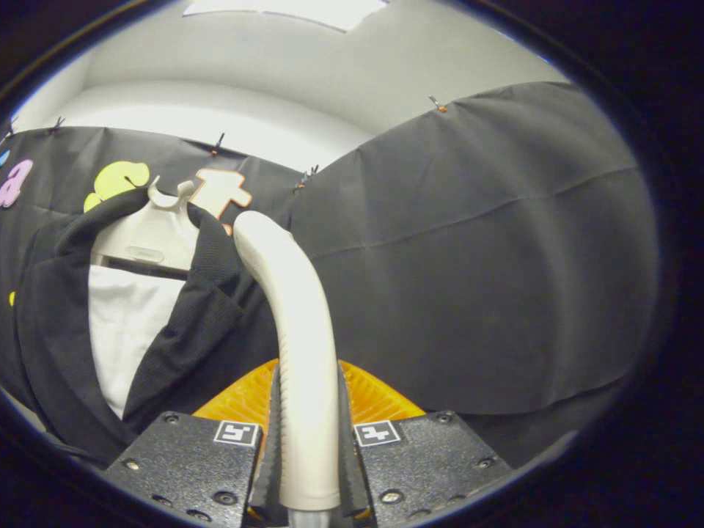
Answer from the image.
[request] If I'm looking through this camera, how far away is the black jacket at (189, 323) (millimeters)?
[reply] 154 millimeters
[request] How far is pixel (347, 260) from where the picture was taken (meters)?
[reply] 0.505 meters
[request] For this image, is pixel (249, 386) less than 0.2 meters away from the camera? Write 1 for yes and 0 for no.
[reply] 1
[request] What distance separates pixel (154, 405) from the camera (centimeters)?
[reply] 10.4 centimeters
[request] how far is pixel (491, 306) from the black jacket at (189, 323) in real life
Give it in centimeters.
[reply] 37.1 centimeters
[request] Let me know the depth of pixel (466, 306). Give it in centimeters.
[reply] 32.5 centimeters
